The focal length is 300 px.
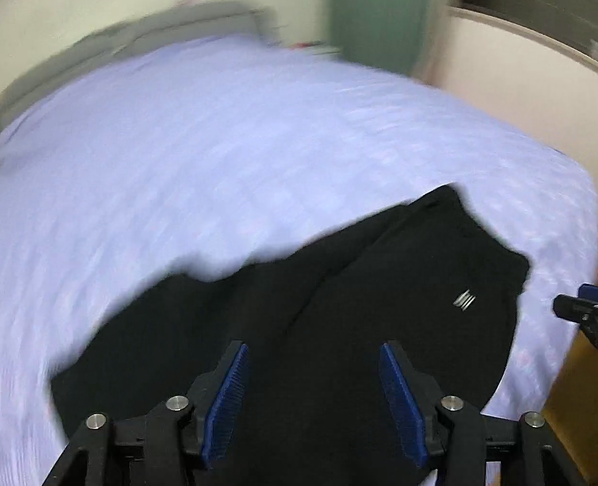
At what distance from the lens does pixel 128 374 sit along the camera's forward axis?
208 mm

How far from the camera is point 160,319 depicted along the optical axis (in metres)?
0.24

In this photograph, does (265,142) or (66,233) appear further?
(265,142)

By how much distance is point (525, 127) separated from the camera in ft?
3.84

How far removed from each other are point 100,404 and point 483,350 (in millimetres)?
355

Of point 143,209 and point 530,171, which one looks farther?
point 530,171

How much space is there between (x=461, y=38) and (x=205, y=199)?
5.813 feet

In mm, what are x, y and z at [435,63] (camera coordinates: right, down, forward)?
(762, -1059, 1341)

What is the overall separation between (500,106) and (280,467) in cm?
184.1

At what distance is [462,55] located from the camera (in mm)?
1277

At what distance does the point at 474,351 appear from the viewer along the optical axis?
0.22 m

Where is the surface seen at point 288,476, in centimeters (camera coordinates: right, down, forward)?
(-0.9, 15.9, 15.6)

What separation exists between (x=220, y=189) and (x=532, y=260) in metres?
0.44

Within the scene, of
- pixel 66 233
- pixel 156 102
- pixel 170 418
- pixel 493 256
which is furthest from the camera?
pixel 156 102

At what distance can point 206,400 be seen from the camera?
2.87 inches

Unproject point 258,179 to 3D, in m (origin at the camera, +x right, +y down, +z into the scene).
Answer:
(-0.056, -0.088, 0.402)

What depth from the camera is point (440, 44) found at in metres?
1.24

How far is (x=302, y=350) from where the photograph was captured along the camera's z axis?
223mm

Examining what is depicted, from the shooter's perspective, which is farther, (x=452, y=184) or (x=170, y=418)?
(x=452, y=184)

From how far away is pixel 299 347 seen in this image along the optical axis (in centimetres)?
22.5

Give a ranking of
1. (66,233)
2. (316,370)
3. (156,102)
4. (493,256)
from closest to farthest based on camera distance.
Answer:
(316,370) < (493,256) < (66,233) < (156,102)

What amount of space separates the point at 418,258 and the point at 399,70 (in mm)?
1787

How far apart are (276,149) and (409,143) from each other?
0.24m
